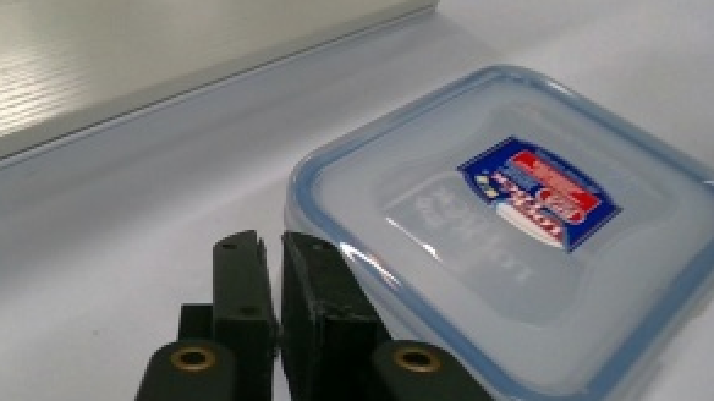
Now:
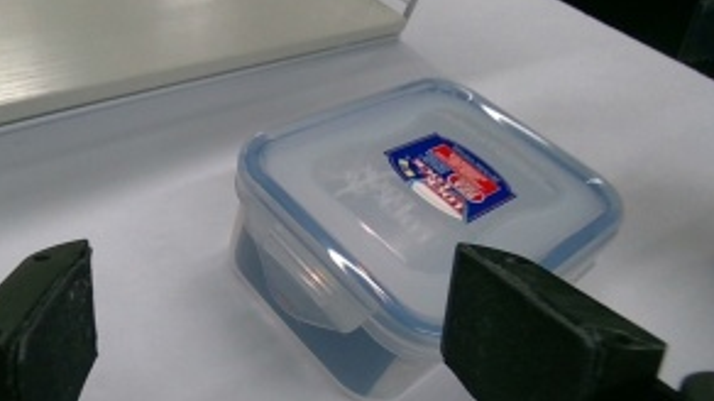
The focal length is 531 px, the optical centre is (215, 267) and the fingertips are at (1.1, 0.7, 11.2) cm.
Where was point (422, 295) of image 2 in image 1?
[525, 354]
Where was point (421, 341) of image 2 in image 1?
out of view
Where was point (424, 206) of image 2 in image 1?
[515, 235]
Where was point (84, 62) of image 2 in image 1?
[93, 74]
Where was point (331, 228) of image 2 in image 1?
[406, 273]
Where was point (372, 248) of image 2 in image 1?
[460, 295]
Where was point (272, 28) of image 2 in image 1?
[295, 12]
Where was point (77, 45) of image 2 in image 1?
[83, 54]
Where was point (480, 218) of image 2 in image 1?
[583, 244]
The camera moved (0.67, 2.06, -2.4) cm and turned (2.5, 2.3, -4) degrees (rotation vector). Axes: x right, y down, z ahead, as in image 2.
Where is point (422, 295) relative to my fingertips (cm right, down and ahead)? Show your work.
In image 1: (525, 354)
Lens distortion: small
Corrected for the turn = (525, 354) rotated by (-2.5, -2.3, 4) degrees = (492, 396)
Shift in y = 396 − 295 = 101 px
Pixels from centre = 396 − 267 = 129 px
Depth = (focal length × move down − pixels from centre × move ahead) ÷ shift = (531 × 2.06 − 129 × (-2.4)) ÷ 101 = (1093.86 − (-309.6)) ÷ 101 = 1403.46 ÷ 101 = 13.9 cm
Right of the camera = (x − centre x) × depth ÷ focal length = (422 − 215) × 13.9 ÷ 531 = 5.4 cm
Down from the camera = (y − centre y) × depth ÷ focal length = (295 − 267) × 13.9 ÷ 531 = 0.7 cm
From the fingertips = (right, down, depth) − fingertips = (5.4, 0.7, 13.9) − (1.1, 0.7, 11.2) = (4.3, 0.0, 2.7) cm
Between the fingers? no
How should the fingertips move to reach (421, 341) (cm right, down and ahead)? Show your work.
In image 1: out of view, so can't triangulate
Depth ≈ 13.0 cm
Right of the camera = (x − centre x) × depth ÷ focal length = (421 − 215) × 13.0 ÷ 531 = 5.0 cm
Down from the camera = (y − centre y) × depth ÷ focal length = (341 − 267) × 13.0 ÷ 531 = 1.8 cm
From the fingertips = (right, down, depth) − fingertips = (5.0, 1.8, 13.0) − (1.1, 0.7, 11.2) = (3.9, 1.1, 1.8) cm
Between the fingers? maybe
